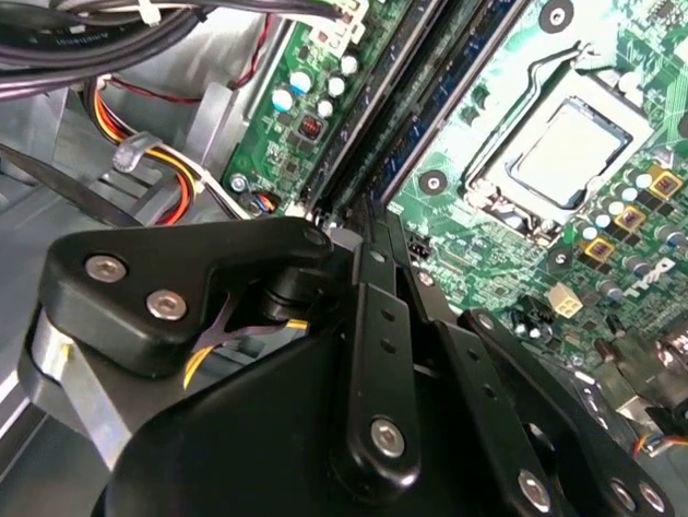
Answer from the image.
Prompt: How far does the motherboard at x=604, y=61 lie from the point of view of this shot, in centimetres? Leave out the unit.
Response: 16.1

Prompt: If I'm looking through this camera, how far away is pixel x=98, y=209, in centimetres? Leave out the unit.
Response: 12.7

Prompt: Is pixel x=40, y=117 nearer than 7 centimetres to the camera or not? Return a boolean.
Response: False

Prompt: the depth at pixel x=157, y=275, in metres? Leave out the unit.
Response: 0.079

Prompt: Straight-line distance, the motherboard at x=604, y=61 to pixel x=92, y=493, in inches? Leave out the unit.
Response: 10.3

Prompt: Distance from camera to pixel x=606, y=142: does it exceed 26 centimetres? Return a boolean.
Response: False

